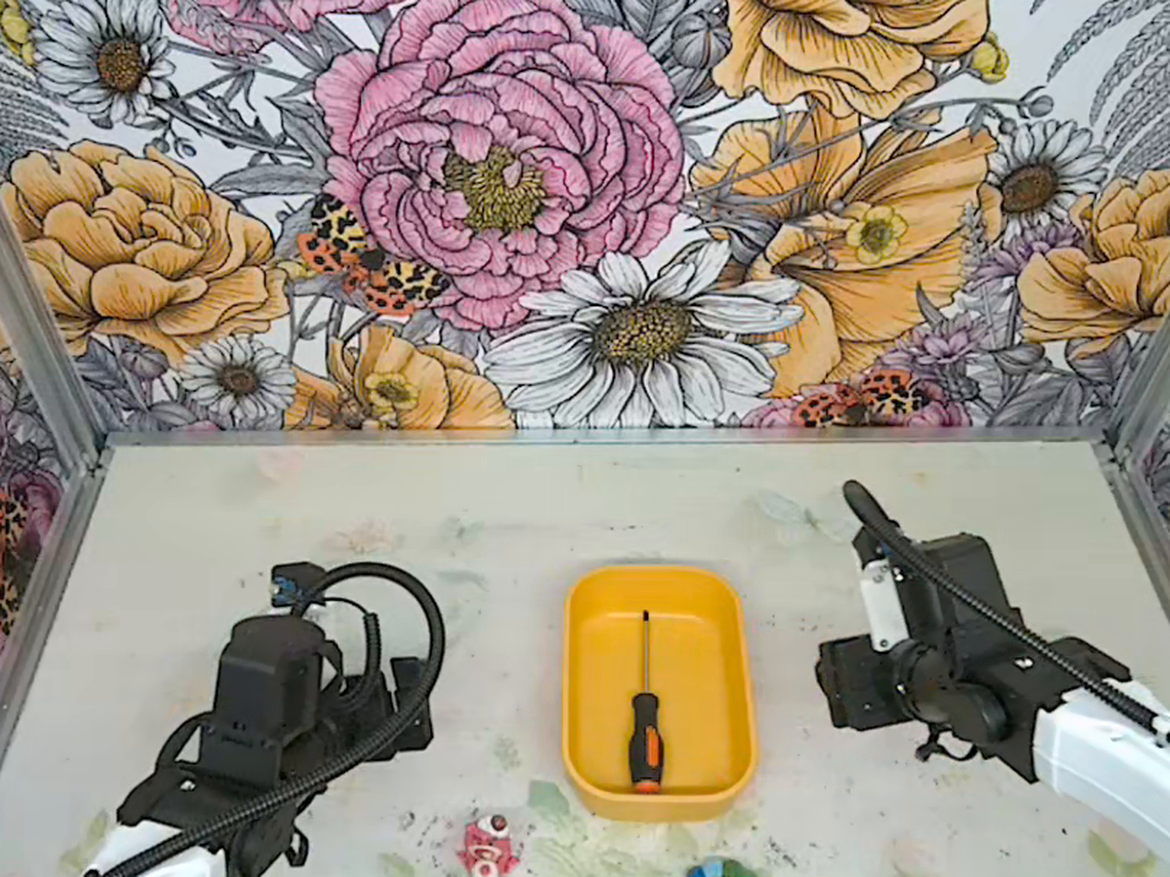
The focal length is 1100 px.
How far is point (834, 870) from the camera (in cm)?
91.8
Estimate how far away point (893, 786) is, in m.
0.972
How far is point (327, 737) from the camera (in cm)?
73.1
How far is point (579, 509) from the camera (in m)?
1.194
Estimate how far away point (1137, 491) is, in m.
1.258
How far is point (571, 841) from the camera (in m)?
0.931
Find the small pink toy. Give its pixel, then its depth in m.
(488, 854), 0.880 m
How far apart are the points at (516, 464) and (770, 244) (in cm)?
35.9
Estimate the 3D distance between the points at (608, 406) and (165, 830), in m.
0.780
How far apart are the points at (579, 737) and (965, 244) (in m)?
0.621
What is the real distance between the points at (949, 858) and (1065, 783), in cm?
36.1
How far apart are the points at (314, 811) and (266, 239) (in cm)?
55.3
